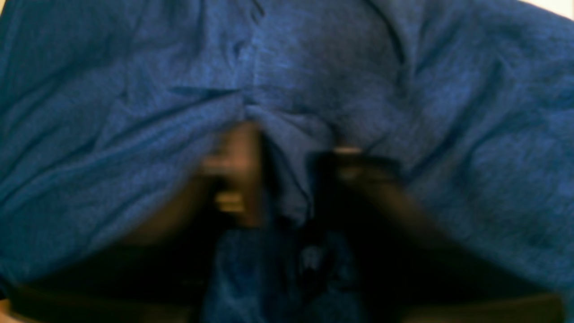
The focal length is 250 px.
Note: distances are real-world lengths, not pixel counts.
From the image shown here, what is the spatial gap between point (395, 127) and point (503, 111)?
0.139 ft

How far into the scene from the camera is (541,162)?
9.6 cm

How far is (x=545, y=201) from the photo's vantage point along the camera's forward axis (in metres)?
0.096

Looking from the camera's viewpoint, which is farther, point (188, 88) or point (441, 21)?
point (188, 88)

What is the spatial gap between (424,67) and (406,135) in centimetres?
3.1

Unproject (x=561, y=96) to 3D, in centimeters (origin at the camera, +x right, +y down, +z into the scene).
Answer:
(10.9, -2.6, 9.5)

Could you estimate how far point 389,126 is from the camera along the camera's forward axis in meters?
0.111

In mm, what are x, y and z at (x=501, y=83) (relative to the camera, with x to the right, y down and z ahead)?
(89, -33, 101)

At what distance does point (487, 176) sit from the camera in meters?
0.101

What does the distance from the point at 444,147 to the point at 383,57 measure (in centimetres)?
4.9

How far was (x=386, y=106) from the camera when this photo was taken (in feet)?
0.369

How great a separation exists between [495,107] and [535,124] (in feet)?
0.053

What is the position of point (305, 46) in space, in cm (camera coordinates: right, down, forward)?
(0.9, -5.6, 12.0)

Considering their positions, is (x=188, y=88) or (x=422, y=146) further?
(x=188, y=88)

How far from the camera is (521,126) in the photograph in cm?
9.9

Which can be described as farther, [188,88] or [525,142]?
[188,88]

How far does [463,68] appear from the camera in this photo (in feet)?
0.343

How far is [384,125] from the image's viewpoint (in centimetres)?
11.2

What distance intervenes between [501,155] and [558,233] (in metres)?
0.036

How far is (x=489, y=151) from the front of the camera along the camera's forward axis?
0.102 m

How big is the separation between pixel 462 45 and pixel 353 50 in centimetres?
4.5
